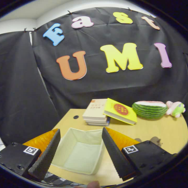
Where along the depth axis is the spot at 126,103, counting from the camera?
approximately 84.2 centimeters
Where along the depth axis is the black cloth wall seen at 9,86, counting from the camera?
approximately 53.4 centimeters
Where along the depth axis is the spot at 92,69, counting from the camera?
approximately 78.9 centimeters
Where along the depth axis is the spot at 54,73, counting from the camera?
approximately 88.3 centimeters
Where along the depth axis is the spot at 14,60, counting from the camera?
approximately 54.9 centimeters
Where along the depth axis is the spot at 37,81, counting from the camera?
approximately 85.5 centimeters
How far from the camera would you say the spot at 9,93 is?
approximately 53.9 centimeters
